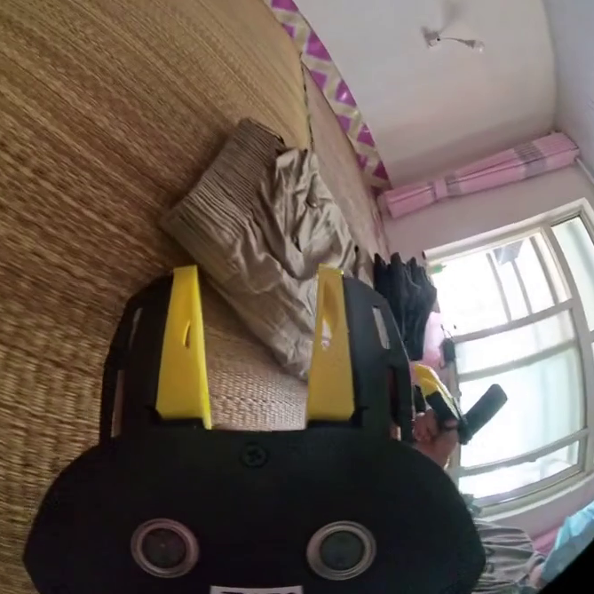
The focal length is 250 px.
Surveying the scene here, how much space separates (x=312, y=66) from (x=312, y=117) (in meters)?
1.32

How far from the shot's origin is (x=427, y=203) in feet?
9.36

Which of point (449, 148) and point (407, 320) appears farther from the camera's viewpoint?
point (449, 148)

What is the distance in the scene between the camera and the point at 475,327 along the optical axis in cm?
246.4

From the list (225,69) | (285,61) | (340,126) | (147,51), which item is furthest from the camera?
(340,126)

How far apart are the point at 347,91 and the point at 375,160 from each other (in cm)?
100.4

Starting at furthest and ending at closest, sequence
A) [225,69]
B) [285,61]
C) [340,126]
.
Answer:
[340,126] > [285,61] > [225,69]

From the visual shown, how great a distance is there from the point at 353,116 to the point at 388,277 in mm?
2005

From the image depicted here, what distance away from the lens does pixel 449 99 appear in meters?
1.93

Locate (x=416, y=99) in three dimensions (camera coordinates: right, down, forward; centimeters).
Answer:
(138.8, -202.8, 201.0)

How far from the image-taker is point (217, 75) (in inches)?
15.11

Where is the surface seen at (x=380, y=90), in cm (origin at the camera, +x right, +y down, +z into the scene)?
(94.9, -205.7, 195.2)

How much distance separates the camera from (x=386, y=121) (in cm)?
229.1

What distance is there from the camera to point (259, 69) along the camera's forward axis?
23.94 inches

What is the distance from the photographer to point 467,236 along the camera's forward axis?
2558mm

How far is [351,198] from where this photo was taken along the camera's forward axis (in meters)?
1.44

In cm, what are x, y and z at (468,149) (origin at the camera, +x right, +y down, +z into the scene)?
(228.6, -176.1, 246.1)

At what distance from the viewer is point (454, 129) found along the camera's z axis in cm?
225.6

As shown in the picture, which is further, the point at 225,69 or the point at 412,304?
the point at 412,304

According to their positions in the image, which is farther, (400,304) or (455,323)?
(455,323)

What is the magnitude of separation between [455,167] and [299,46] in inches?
97.71

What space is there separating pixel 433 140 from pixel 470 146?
1.800 ft

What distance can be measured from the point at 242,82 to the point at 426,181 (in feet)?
10.07
